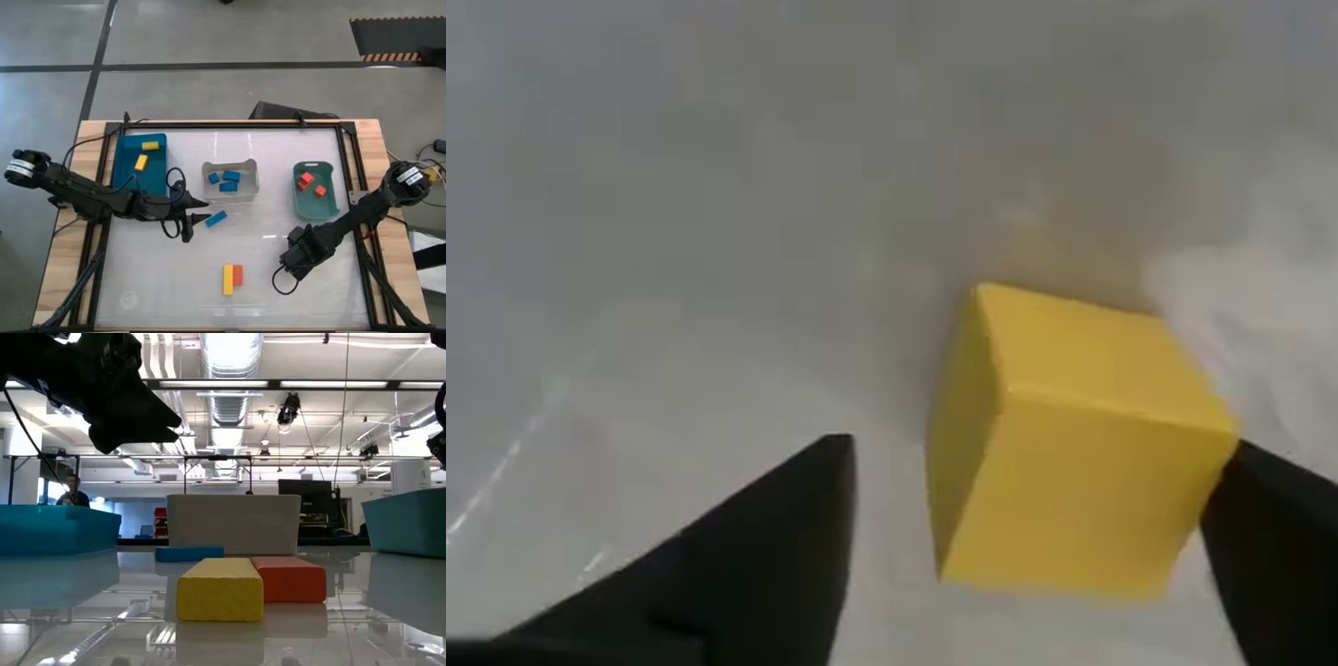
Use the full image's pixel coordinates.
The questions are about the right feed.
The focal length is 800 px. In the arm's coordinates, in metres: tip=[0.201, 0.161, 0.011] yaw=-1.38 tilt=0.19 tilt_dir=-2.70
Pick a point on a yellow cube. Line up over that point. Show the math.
Yellow cube: at (1077, 437)
Where the gripper would land: (1045, 476)
Gap right in the picture ≈ 0.000 m
Gap up in the picture ≈ 0.018 m
Picture right, in the arm's axes = (cos(yaw), sin(yaw)) = (cos(-1.38), sin(-1.38)) = (0.190, -0.982)
Picture up, in the arm's axes = (-sin(yaw), cos(yaw)) = (0.982, 0.190)
Move = gap right * picture right + gap up * picture up = 0.000 * (0.190, -0.982) + 0.018 * (0.982, 0.190) = (0.018, 0.003) m
New position = tip + move = (0.201, 0.161) + (0.018, 0.003) = (0.219, 0.164) m
Distance to move = sqrt(0.018^2 + 0.003^2) = 0.018 m
Lined up to begin with (within 0.02 m)? 0.018 < 0.02, so yes
